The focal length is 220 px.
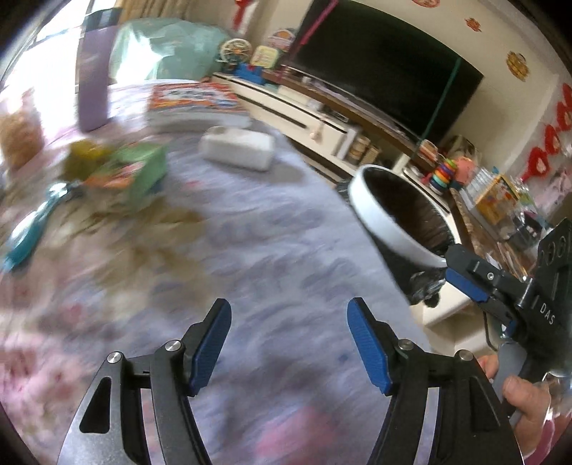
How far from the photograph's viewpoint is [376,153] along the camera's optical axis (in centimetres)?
113.9

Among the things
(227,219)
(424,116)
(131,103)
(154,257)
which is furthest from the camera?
(424,116)

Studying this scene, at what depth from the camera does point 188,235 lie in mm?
149

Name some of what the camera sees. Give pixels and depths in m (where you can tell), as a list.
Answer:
- tall purple tumbler (93, 89)
- white-rimmed dark round bin (386, 232): 0.229 m
- blurred lilac patterned tablecloth (272, 229): 0.180 m
- teal-handled utensil (32, 229)
- white rectangular box (237, 147): 0.213 m
- green-and-orange snack carton (132, 171): 0.128 m

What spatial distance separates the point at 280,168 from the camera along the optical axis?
241mm

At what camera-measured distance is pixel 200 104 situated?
0.787 ft

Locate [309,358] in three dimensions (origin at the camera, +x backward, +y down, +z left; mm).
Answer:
(-129, 70, -13)

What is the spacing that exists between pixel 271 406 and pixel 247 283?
81 millimetres

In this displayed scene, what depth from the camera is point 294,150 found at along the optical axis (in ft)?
0.923

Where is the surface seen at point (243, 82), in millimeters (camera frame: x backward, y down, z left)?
(-1147, -1085, 296)

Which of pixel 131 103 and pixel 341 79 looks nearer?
pixel 131 103

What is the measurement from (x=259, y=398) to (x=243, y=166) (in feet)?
0.695

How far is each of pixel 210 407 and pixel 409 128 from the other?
147.5cm

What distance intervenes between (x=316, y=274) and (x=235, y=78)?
5.181ft

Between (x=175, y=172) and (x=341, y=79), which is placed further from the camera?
(x=341, y=79)

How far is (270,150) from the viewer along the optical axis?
22.0cm

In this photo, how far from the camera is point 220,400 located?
97mm

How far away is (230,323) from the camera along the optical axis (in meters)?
0.107
